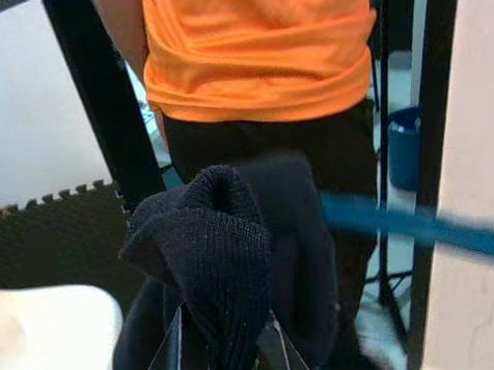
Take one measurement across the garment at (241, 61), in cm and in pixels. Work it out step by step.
True span ≈ 33.7 cm
Opposite edges: (147, 61), (369, 61)
Span in pixels = 369 − 147 = 222 px
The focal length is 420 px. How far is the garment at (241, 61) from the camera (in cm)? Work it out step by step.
Distance = focal length × true span ÷ span in pixels = 420 × 33.7 ÷ 222 = 63.8 cm
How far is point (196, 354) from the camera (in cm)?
7.2
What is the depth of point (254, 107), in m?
0.591
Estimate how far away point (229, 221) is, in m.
0.077
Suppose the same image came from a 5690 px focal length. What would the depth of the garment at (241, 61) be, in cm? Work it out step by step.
Distance = focal length × true span ÷ span in pixels = 5690 × 33.7 ÷ 222 = 863.8 cm
